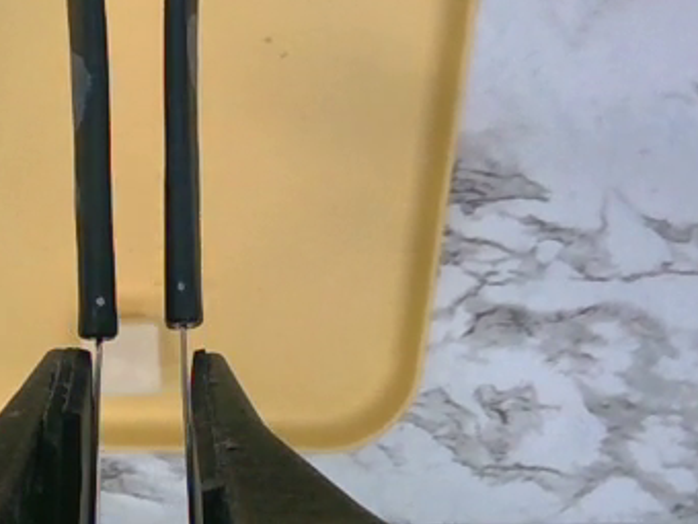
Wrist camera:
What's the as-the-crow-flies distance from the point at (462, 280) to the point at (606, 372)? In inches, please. 2.9
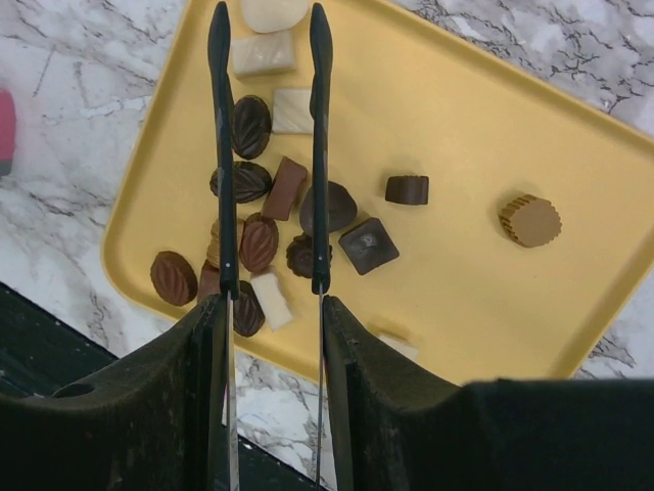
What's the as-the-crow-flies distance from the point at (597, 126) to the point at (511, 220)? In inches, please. 2.9
